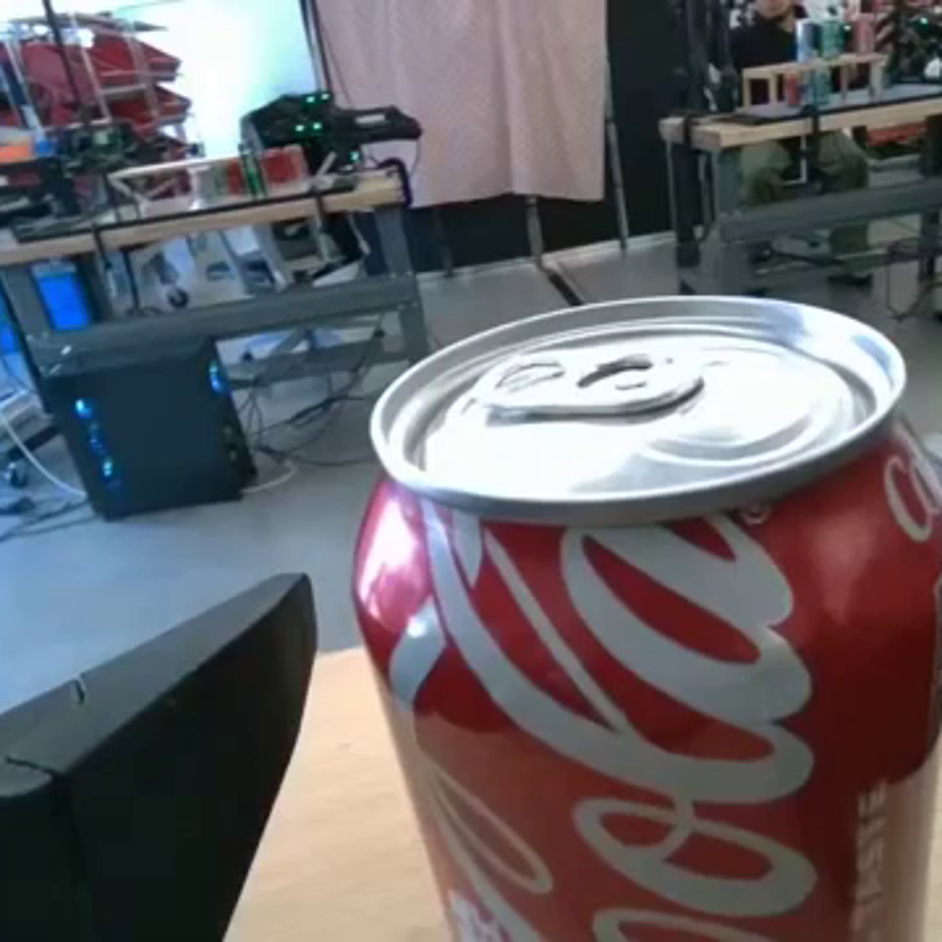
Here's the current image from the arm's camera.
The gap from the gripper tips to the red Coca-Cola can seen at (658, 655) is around 4.2cm.
